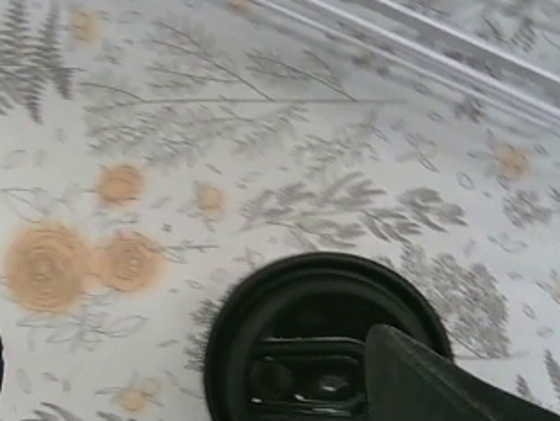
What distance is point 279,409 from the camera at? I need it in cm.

24.2 cm.

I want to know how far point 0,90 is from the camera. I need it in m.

0.339 m.

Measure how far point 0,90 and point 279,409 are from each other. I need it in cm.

21.4 cm.

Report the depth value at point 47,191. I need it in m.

0.338 m.

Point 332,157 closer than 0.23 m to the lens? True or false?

False.

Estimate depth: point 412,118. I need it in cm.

35.2 cm.

